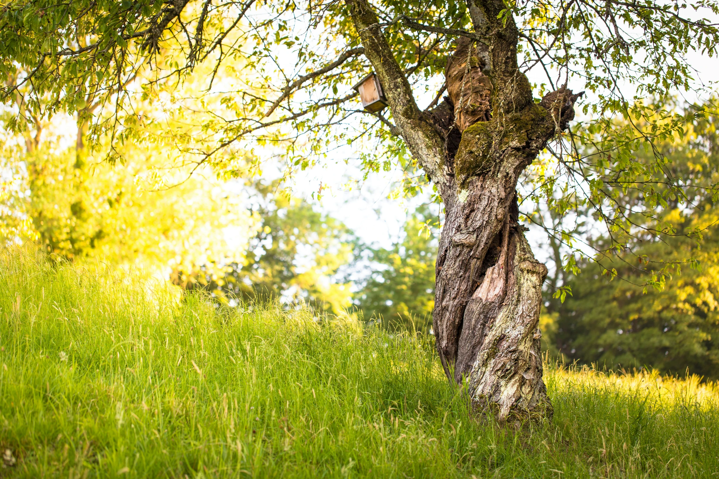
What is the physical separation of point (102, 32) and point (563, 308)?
78.5ft

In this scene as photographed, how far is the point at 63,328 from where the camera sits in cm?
362

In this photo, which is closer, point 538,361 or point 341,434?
point 341,434

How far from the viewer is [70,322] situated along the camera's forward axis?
12.6ft

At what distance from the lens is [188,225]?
44.3 ft

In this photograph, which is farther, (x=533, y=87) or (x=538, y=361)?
(x=533, y=87)

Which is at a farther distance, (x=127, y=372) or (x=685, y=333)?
(x=685, y=333)

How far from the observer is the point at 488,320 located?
150 inches

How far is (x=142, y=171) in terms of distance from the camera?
1241 cm

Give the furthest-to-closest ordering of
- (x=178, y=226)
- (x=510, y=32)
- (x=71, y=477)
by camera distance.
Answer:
(x=178, y=226) > (x=510, y=32) > (x=71, y=477)

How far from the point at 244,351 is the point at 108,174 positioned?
33.1 ft

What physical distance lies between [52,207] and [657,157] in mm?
12741

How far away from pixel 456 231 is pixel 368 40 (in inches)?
91.1

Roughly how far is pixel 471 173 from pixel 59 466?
141 inches

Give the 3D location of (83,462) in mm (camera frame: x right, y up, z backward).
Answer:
(-1314, -1063, -2178)

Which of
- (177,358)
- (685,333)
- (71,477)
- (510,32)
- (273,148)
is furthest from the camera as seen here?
(685,333)

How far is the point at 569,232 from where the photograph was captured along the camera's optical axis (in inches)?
203

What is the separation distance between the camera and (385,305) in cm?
2302

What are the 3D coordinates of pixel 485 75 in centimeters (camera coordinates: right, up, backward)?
(132, 173, -481)

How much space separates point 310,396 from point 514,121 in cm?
303

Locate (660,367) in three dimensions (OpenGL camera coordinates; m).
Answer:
(11.87, -5.04, -18.05)

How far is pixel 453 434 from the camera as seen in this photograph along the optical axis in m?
3.11

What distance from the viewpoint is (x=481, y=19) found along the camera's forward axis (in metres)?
4.82
